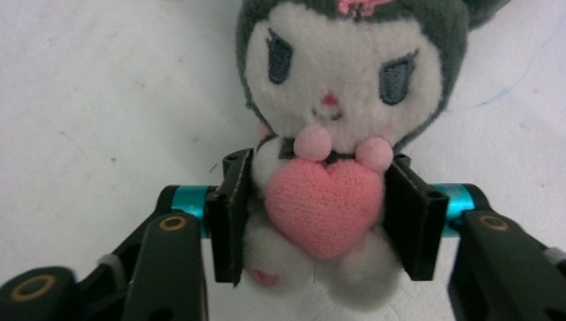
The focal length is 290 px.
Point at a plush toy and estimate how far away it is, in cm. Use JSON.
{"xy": [349, 63], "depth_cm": 6.7}
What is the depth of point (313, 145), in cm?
6.5
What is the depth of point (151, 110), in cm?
12.8
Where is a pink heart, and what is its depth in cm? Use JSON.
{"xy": [323, 201], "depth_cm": 6.6}
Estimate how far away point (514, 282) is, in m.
0.050
